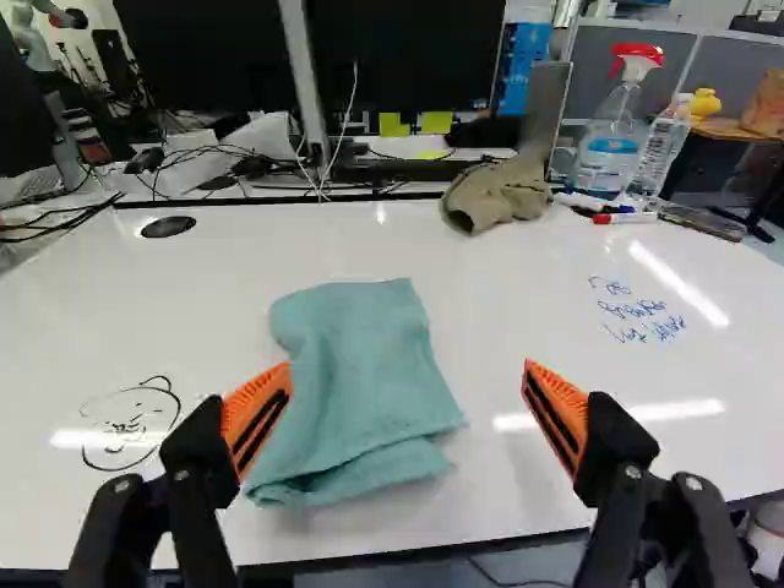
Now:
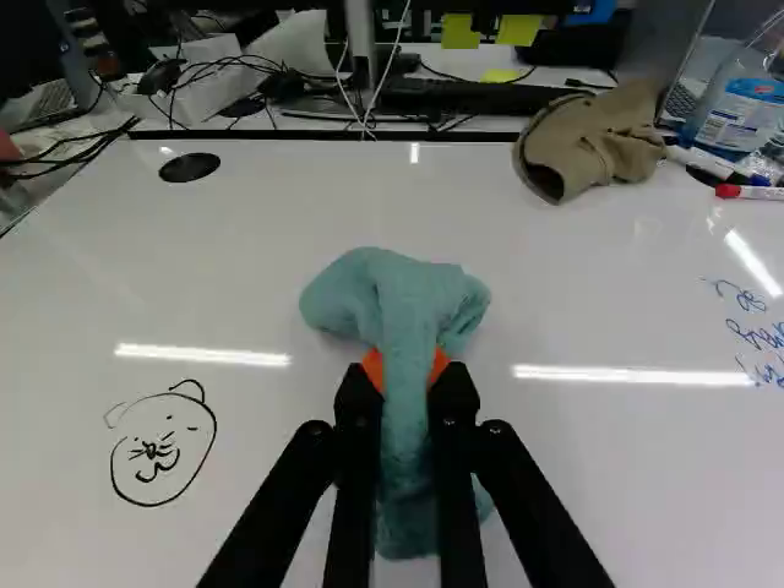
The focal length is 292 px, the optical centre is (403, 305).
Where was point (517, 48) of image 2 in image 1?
[444, 136]
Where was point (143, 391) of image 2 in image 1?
[116, 388]
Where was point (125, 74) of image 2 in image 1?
[111, 161]
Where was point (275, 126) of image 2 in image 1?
[245, 195]
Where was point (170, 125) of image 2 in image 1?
[153, 197]
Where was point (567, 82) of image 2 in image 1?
[482, 157]
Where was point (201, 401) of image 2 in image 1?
[168, 390]
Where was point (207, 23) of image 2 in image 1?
[189, 121]
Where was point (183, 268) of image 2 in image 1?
[158, 298]
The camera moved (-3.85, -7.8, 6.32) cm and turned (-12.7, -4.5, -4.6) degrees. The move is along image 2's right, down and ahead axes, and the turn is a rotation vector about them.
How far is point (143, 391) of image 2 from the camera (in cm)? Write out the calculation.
Match in image 1: (116, 388)
Lens distortion: small
With the camera's turn undone = (116, 388) rotated by (12.7, 4.5, 4.6) degrees = (162, 298)
Disparity in y = 298 - 391 = -93 px
Pixels from centre = 298 - 305 = -7 px
Depth = (focal length × move down - pixels from centre × move ahead) / disparity = (292 × (-7.8) - (-7) × 6.32) / (-93) = (-2277.6 - (-44.24)) / (-93) = -2233.36 / (-93) = 24.0 cm
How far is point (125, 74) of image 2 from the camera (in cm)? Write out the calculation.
Match in image 1: (111, 161)
Lens distortion: too large to triangulate
Depth ≈ 68.5 cm
